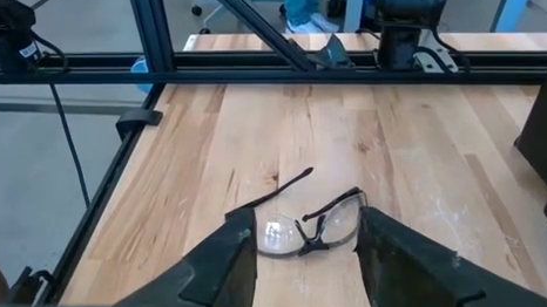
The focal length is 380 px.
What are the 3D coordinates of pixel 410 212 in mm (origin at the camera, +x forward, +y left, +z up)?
(389, -140, -61)

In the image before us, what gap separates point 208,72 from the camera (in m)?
0.588

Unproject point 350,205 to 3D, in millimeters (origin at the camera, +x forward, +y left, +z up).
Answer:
(398, -80, -55)

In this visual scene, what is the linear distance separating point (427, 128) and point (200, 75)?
337 millimetres

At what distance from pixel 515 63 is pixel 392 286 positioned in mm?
644

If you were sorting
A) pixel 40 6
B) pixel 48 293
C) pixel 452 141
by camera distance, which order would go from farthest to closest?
pixel 40 6, pixel 452 141, pixel 48 293

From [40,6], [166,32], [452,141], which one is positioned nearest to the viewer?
[452,141]

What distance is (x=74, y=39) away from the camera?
2327 millimetres

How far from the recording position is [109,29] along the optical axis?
240.0 cm

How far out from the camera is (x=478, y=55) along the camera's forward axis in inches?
23.73

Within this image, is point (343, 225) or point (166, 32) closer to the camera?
point (343, 225)

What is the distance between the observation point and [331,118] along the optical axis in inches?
20.32

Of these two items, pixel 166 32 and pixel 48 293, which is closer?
pixel 48 293

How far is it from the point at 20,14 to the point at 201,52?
0.272 m

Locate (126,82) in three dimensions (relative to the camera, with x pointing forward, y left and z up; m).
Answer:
(0.594, 0.230, 0.111)

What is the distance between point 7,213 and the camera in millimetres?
1328

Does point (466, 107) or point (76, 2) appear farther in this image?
point (76, 2)

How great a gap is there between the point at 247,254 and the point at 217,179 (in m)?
0.354

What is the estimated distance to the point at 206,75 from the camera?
0.588m

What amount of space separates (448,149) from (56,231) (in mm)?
1270

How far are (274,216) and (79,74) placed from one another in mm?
418

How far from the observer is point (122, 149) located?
48.1cm

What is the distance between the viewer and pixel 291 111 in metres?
0.531
